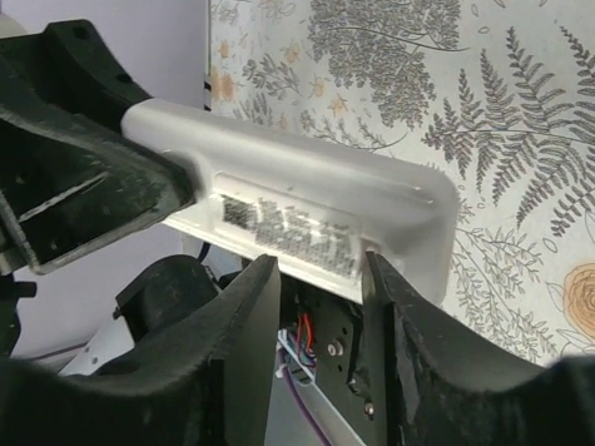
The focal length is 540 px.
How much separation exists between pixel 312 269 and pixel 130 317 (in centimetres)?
30.8

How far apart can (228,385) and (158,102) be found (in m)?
0.15

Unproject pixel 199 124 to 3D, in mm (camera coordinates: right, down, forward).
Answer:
(-33, -33, 183)

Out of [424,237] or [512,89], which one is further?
[512,89]

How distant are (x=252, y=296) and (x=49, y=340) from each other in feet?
2.43

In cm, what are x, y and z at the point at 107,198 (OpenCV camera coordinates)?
(-7.1, -0.9, 20.6)

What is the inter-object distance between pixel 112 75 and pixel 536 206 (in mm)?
213

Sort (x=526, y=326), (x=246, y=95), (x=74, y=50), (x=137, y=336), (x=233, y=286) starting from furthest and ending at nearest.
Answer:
(x=246, y=95), (x=137, y=336), (x=526, y=326), (x=74, y=50), (x=233, y=286)

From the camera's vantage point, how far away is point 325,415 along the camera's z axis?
1.690 feet

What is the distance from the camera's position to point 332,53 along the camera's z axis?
1.289ft

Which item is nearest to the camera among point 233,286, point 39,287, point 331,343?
point 233,286

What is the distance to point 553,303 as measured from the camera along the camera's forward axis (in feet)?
0.89

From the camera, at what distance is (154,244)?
2.551ft

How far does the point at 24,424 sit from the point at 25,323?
783mm

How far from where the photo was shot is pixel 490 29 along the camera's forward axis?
0.27 metres

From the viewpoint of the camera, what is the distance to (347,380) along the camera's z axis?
1.502 feet

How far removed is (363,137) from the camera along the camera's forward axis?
0.38m

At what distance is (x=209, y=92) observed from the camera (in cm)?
65.1

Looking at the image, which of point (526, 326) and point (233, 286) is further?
point (526, 326)

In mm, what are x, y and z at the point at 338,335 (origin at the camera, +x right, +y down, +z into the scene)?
(35, 93, 452)

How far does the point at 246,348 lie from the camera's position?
9.3 cm

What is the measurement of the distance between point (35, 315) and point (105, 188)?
61.0 cm

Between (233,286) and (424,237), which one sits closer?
(233,286)
